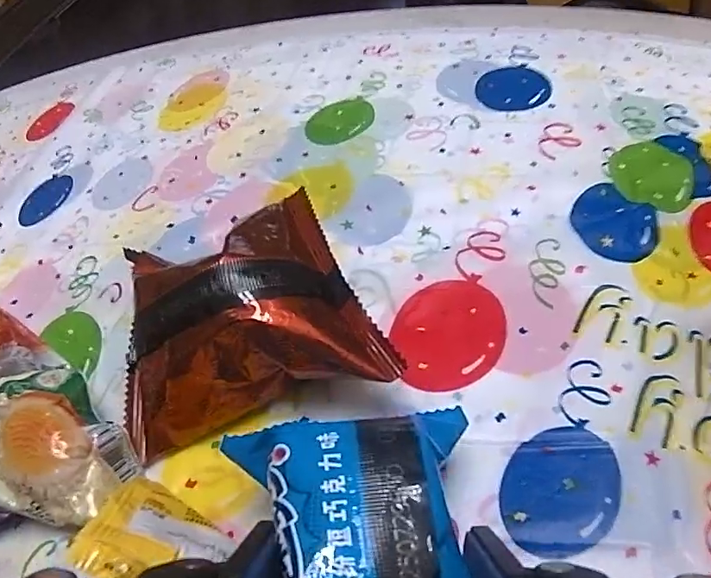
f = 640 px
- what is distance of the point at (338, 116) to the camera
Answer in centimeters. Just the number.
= 35.2
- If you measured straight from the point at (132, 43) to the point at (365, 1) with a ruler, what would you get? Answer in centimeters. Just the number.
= 96.0
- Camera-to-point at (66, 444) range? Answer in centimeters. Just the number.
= 19.8
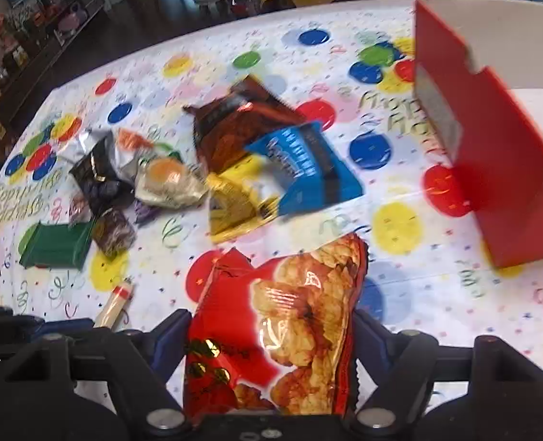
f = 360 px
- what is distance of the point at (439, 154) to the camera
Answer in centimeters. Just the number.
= 28.4
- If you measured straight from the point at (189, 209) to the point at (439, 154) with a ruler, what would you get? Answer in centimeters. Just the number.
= 22.2
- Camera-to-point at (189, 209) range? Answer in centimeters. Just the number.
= 30.2
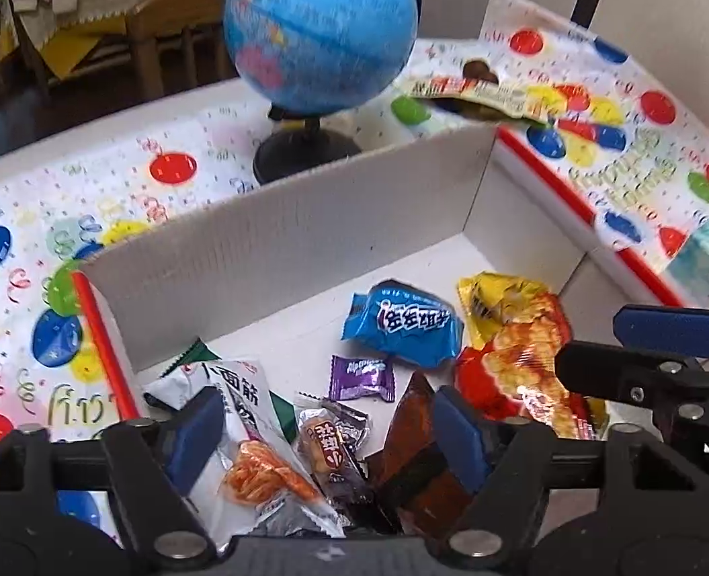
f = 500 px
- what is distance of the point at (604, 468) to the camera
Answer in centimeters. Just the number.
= 8.2
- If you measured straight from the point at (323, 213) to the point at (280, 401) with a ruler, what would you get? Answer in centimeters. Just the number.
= 11.4
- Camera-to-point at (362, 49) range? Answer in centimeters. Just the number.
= 28.8
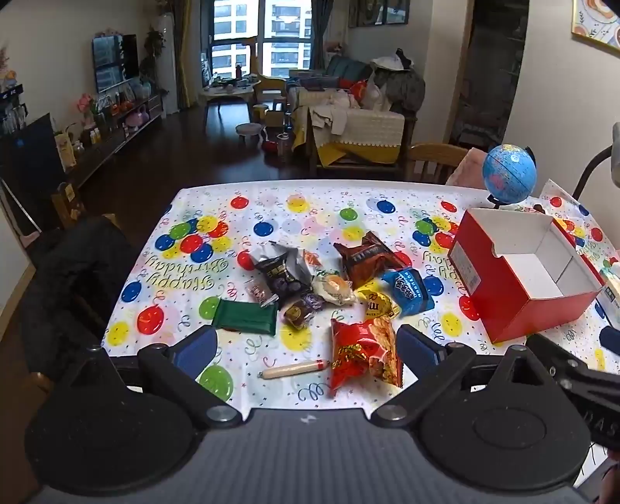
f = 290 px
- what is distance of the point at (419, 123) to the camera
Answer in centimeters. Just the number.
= 202.6
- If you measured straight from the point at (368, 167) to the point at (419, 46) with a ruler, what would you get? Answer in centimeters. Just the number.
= 113.1
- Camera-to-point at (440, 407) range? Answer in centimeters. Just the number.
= 5.8
